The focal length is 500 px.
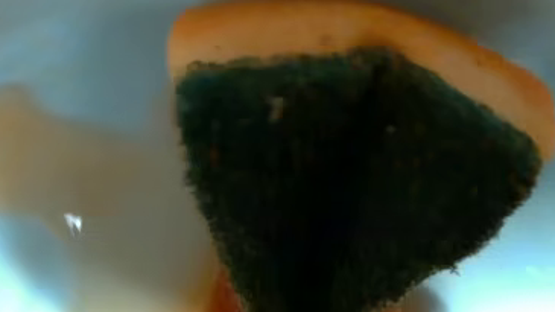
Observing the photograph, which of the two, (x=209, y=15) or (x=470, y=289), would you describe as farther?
(x=470, y=289)

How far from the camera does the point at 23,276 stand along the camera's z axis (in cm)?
9.9

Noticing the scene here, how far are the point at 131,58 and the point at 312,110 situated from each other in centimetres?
3.6

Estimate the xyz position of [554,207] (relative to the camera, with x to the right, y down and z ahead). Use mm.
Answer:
(61, 11, 107)

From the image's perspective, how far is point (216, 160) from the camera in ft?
0.274

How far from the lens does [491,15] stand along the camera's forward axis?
0.305 ft

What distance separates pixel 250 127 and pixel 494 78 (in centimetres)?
4.8

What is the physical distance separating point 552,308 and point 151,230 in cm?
9.4

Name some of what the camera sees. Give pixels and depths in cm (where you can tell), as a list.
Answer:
- smeared plate (25,280): 10.0 cm
- sponge (359,191)

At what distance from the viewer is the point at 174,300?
4.14 inches

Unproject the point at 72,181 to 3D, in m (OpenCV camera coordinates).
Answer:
(-0.041, 0.005, 0.098)

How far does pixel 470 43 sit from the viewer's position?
0.307 feet

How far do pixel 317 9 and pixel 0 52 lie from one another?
0.184ft

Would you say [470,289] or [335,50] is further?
[470,289]

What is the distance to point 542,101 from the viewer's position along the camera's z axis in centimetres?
9.6

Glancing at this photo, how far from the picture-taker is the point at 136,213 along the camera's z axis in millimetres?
101

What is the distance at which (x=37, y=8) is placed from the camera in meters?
0.086
